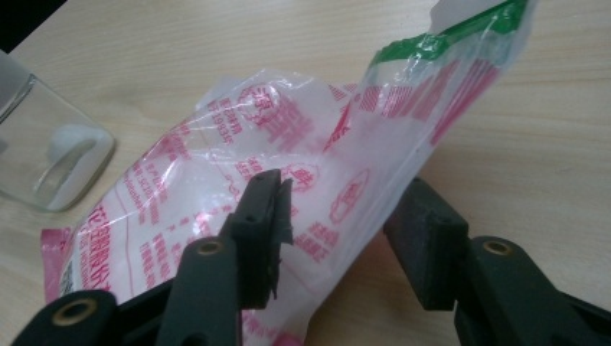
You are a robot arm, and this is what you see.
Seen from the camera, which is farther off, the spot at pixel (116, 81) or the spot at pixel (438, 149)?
Between the spot at pixel (116, 81) and the spot at pixel (438, 149), the object deeper in the scene is the spot at pixel (116, 81).
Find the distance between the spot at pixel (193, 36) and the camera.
Looking through the camera, the spot at pixel (193, 36) is about 30.9 centimetres away.
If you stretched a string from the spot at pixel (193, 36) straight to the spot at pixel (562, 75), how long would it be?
The vector from the spot at pixel (193, 36) to the spot at pixel (562, 75) has a length of 29.7 centimetres.
